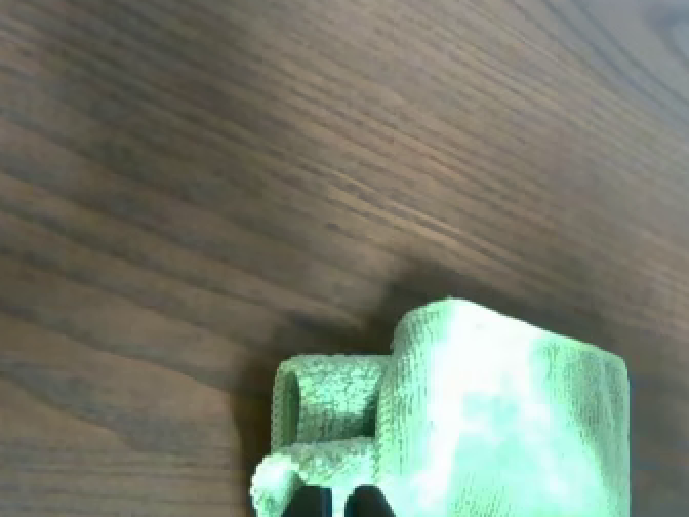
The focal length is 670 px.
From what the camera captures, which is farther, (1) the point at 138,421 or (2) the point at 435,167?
(2) the point at 435,167

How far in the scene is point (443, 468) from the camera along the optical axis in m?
0.18

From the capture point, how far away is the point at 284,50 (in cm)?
21.7

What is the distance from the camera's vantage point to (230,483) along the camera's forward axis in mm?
189

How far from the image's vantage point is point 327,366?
182 millimetres

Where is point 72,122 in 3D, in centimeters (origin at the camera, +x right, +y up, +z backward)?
(-7.2, 3.6, -17.5)

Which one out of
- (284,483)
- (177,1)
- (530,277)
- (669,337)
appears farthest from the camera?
(669,337)

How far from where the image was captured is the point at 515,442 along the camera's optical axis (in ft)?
0.67

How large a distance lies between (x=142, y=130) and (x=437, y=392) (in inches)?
4.34

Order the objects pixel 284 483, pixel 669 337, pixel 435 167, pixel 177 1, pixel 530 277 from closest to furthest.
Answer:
1. pixel 284 483
2. pixel 177 1
3. pixel 435 167
4. pixel 530 277
5. pixel 669 337

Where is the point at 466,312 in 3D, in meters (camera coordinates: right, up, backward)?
(0.037, -0.017, -0.203)

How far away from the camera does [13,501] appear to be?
0.511ft

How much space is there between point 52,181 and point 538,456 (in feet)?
0.54

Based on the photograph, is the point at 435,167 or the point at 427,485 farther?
the point at 435,167

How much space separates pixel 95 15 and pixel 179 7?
26mm

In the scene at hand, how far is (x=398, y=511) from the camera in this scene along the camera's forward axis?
16.8 centimetres

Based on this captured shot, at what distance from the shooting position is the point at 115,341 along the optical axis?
0.17m

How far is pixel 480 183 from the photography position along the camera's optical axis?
26.3 centimetres

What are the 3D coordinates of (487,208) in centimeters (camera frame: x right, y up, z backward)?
(5.6, 1.9, -26.4)

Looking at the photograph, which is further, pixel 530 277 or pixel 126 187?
pixel 530 277

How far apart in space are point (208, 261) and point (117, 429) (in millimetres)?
53

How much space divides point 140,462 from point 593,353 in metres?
0.15

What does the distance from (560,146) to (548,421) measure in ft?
0.44
